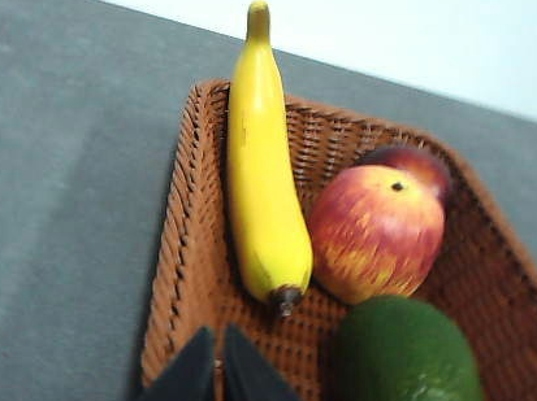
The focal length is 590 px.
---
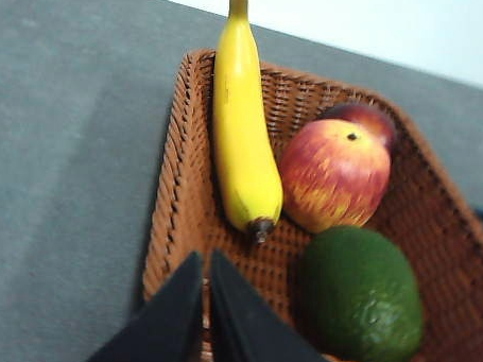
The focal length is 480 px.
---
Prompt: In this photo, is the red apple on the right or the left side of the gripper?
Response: right

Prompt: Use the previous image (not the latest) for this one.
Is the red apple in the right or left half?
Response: right

